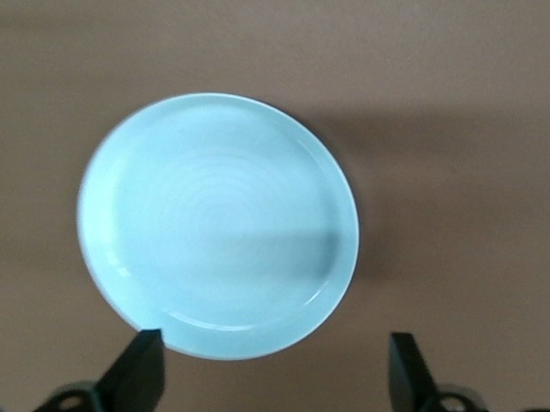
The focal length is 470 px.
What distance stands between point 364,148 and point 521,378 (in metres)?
0.206

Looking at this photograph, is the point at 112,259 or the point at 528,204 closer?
the point at 528,204

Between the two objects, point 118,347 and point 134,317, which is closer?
point 134,317

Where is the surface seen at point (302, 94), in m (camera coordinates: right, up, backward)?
(0.018, 0.071, -0.295)

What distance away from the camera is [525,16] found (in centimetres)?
26.2

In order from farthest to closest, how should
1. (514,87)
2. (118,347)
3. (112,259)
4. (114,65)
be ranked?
1. (118,347)
2. (112,259)
3. (114,65)
4. (514,87)

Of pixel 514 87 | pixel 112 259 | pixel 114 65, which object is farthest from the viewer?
pixel 112 259

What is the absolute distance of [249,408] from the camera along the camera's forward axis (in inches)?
14.56

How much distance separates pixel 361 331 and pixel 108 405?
0.798 feet

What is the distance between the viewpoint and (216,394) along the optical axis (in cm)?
37.0

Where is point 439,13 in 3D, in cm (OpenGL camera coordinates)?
(10.0, 11.6, -26.9)

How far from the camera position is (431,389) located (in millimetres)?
118

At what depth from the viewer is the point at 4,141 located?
13.13 inches

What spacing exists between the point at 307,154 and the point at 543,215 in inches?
6.34

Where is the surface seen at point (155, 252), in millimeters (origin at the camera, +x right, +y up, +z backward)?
(-83, -32, -336)

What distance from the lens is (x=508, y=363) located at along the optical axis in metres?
0.328

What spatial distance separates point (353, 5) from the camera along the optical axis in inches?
10.81

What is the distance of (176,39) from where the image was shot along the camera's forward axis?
0.296 m

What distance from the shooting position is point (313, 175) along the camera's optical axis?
304 mm

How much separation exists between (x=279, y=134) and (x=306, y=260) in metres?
0.088

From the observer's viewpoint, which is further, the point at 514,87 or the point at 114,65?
the point at 114,65

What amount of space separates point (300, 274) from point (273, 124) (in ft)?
0.341

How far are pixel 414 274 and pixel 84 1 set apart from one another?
0.281 m
